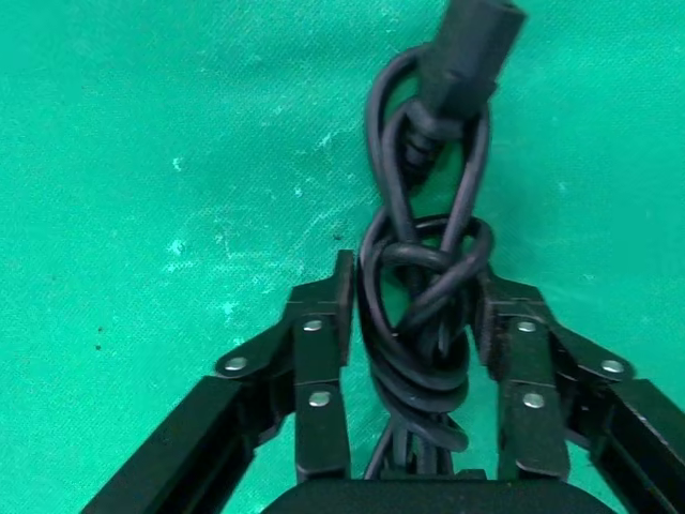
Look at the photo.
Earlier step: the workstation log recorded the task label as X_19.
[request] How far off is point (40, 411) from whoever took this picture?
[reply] around 206 millimetres
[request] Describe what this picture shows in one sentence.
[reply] A black robotic gripper is closed around a bundled black cable with a connector on its end, above a green fabric surface.
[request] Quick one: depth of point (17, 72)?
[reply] around 170 millimetres
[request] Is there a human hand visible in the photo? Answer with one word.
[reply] No
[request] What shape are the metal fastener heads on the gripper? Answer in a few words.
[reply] Small and round
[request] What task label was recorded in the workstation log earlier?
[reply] The recorded task label was X_19.
